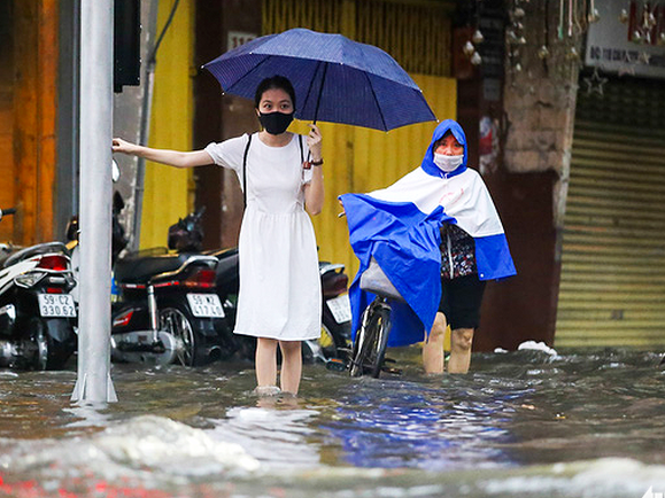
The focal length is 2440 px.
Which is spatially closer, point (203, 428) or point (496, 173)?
point (203, 428)

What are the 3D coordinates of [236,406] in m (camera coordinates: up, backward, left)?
(-0.80, -12.33, 0.49)

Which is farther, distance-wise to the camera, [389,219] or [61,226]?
[61,226]

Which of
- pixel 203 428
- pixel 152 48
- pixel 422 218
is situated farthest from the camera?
pixel 152 48

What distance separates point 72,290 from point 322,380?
2767mm

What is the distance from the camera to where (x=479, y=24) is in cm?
2534

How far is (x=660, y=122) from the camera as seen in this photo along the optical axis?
1112 inches

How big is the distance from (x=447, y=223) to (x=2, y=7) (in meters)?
6.72

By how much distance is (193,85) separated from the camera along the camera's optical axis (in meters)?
23.1

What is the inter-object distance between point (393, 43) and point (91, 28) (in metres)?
13.5

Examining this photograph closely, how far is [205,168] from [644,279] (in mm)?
7370

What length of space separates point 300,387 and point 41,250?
3110 mm

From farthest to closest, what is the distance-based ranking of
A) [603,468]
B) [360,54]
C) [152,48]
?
[152,48] → [360,54] → [603,468]

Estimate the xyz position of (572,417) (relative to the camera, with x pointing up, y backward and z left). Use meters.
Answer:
(-0.84, -12.17, -1.20)

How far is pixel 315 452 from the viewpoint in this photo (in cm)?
962

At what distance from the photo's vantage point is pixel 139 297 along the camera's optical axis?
18.4m

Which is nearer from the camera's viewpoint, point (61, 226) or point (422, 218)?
point (422, 218)

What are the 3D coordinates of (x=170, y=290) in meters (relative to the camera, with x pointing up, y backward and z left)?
(-0.31, -18.02, 1.20)

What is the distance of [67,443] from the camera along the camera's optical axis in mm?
9330

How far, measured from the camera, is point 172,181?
74.7 feet

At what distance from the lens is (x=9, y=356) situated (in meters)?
16.6

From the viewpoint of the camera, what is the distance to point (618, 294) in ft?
91.8

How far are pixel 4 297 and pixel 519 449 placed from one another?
745 centimetres
